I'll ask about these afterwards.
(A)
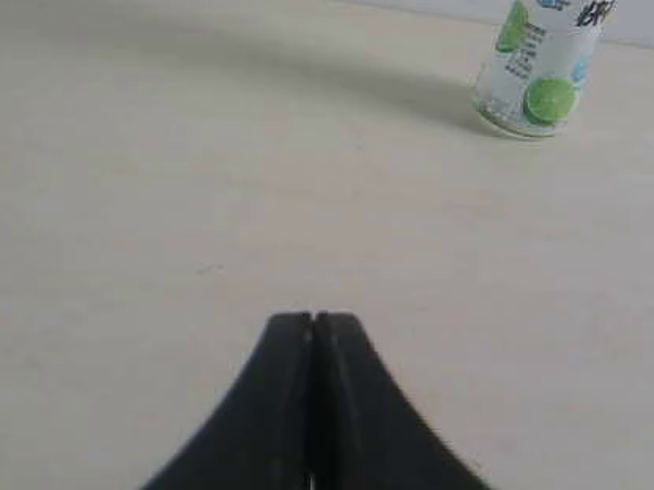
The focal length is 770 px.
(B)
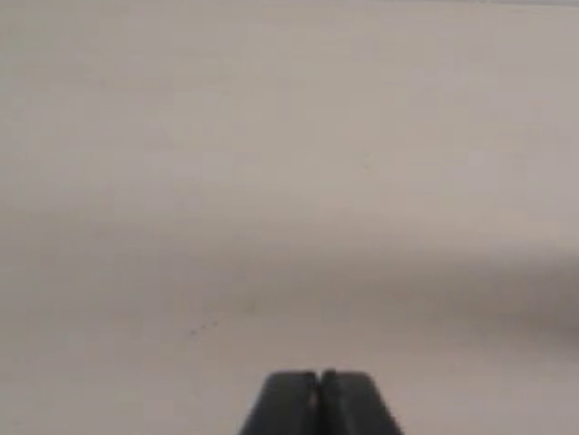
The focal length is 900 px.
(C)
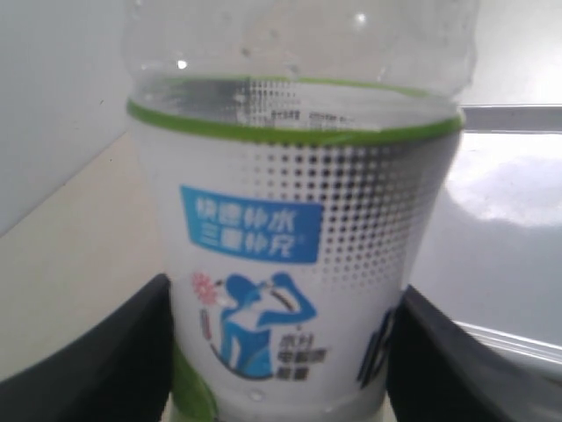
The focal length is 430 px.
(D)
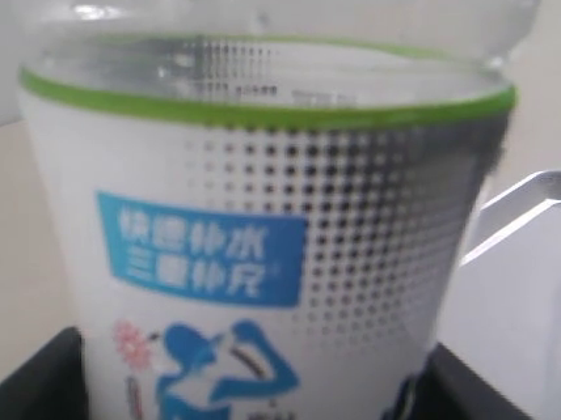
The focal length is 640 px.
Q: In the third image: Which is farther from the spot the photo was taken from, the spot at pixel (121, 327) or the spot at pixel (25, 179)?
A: The spot at pixel (25, 179).
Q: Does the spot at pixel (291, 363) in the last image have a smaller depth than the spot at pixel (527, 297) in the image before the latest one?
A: Yes.
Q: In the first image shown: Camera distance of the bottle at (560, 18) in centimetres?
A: Roughly 47.6 cm.
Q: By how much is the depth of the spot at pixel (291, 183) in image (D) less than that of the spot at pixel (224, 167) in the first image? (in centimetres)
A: 38.0 cm.
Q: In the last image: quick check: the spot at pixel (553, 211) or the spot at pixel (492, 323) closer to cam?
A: The spot at pixel (492, 323).
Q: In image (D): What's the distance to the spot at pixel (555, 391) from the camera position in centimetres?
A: Roughly 23.5 cm.
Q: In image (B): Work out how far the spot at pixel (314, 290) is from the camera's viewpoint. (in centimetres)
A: Roughly 40.5 cm.
